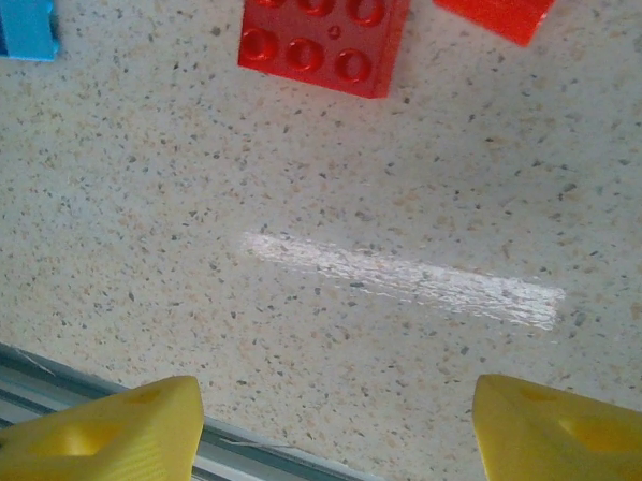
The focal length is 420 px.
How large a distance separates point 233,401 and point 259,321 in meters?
0.05

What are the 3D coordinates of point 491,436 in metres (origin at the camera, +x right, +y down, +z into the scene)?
(0.035, 0.040, 0.084)

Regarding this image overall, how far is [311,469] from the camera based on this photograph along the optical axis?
0.21 metres

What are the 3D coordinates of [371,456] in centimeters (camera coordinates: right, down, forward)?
(2.4, 10.1, 19.4)

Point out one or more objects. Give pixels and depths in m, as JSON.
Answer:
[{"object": "red six-stud brick", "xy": [321, 32], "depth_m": 0.124}]

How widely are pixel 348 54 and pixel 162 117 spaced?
9.4 centimetres

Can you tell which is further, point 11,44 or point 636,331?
point 11,44

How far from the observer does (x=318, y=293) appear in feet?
0.58

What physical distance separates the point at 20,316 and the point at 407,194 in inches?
9.98

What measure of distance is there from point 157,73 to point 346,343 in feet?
0.45

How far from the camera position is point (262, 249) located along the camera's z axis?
181 mm

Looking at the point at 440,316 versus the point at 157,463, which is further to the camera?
the point at 440,316

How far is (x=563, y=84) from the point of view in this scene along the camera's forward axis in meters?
0.12

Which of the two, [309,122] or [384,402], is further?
[384,402]

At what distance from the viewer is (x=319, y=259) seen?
0.563ft

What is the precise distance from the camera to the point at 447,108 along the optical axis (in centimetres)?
13.6

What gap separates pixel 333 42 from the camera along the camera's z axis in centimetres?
12.3

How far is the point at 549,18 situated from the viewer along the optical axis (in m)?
0.12
